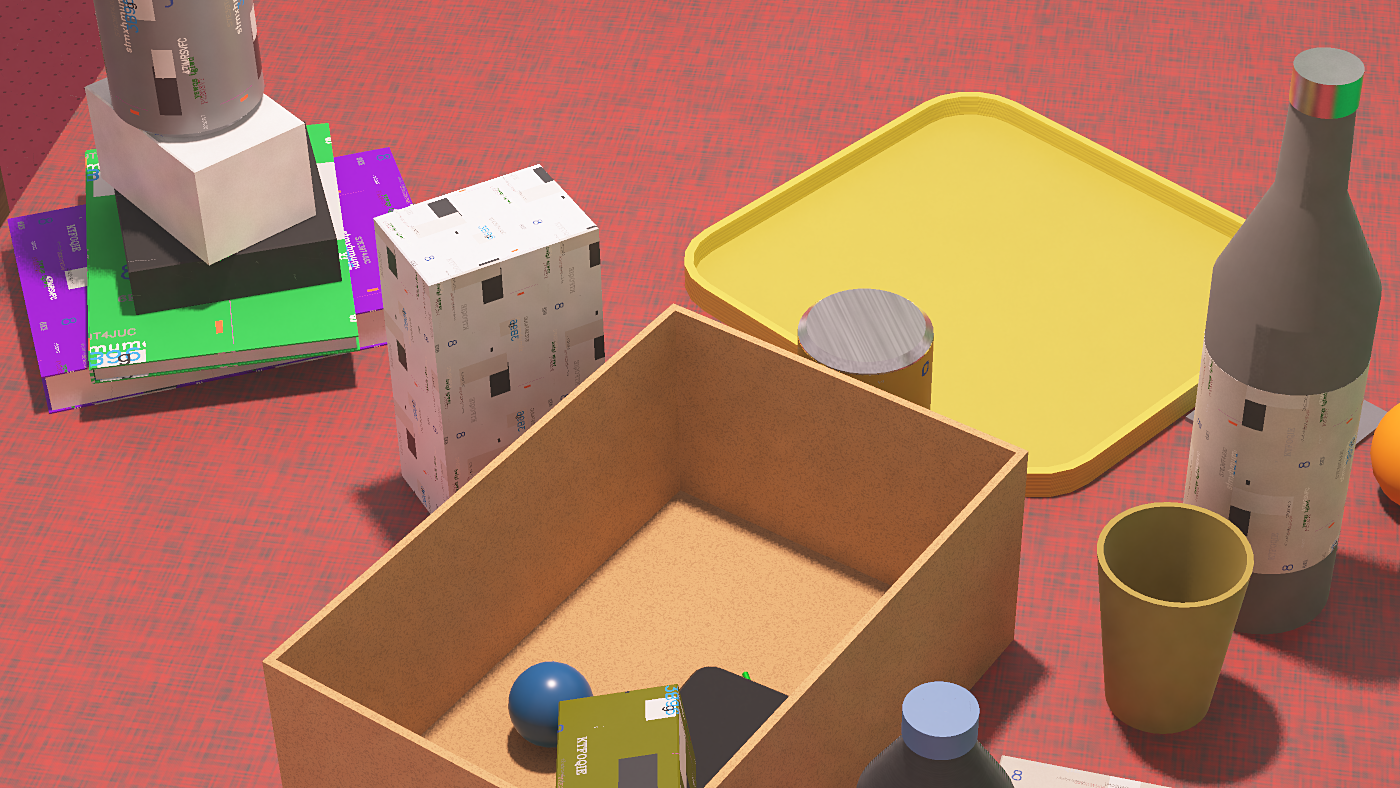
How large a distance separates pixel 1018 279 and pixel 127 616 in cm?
53.2

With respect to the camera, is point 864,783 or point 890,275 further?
point 890,275

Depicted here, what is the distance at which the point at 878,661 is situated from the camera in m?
1.21

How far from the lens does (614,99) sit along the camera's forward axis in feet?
5.65

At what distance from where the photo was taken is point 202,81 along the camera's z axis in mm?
1442

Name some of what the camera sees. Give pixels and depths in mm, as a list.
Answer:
- box [210,175]: 1452 mm
- cup [1160,637]: 1248 mm

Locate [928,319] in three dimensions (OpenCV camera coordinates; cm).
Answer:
(11.1, -3.6, 135.0)

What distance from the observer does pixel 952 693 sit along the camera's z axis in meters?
1.09

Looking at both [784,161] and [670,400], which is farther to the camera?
[784,161]

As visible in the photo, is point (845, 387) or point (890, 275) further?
point (890, 275)

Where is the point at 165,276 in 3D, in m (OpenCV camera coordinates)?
(-0.287, -0.063, 1.488)

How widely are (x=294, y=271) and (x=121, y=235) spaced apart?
0.12 metres

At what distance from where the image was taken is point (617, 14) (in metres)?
1.80

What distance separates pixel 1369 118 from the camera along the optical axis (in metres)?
1.69

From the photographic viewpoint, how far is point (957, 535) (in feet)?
4.05

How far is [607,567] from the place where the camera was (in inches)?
54.63

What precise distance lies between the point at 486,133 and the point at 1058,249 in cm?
36.0

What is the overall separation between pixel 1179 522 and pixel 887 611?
17.0 centimetres
